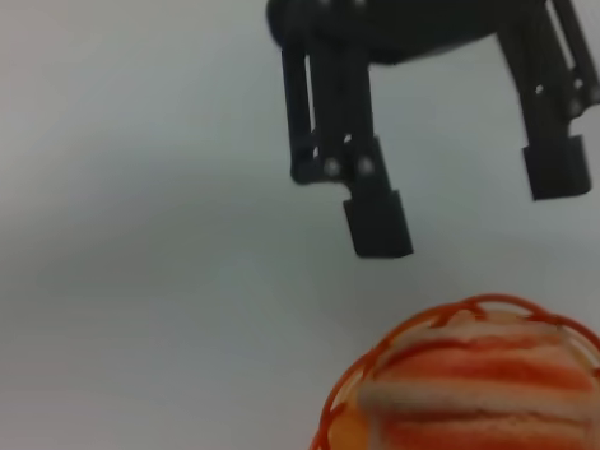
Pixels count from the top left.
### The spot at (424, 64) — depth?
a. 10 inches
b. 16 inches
b.

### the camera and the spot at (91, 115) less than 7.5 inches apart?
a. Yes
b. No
b.

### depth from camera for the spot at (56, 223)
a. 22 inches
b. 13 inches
b.

